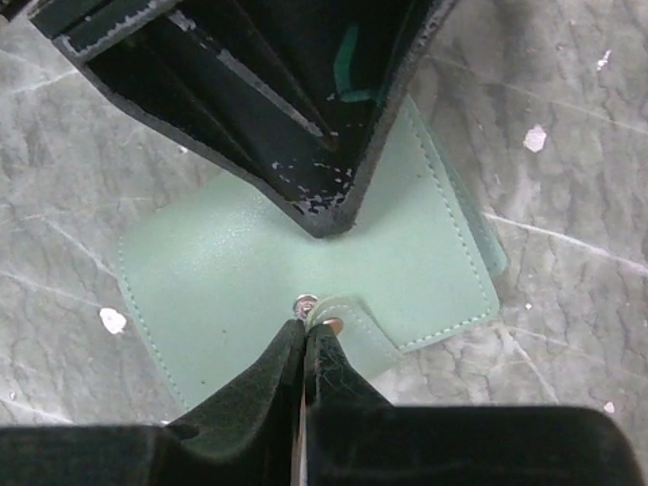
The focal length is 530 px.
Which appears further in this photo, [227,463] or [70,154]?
[70,154]

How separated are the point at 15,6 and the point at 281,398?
0.070 m

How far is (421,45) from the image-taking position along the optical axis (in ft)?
0.292

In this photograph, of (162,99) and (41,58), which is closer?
(162,99)

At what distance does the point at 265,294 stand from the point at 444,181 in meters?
0.063

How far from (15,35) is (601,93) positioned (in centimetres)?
19.1

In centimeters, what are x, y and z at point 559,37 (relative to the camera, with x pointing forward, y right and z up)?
(16.4, 7.2, 6.3)

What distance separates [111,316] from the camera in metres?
0.195

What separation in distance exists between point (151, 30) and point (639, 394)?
18.8 centimetres

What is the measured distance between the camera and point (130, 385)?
0.653 feet

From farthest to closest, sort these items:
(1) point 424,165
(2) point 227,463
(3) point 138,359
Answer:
1. (3) point 138,359
2. (1) point 424,165
3. (2) point 227,463

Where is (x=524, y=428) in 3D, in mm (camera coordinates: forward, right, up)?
(33, 13, -12)

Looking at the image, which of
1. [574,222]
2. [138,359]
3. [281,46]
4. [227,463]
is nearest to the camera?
[227,463]

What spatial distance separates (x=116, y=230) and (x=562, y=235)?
0.153 metres

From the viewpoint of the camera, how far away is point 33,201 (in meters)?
0.190

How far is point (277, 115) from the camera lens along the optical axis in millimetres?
115

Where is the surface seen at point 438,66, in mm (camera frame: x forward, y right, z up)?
(169, 36, 55)

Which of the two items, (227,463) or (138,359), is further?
(138,359)

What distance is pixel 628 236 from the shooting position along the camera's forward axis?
172 millimetres

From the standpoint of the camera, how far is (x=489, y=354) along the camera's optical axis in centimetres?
18.3

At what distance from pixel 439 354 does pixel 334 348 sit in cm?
7.6

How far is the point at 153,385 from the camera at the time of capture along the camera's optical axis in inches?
7.80

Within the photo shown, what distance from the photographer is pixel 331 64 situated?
0.104 m
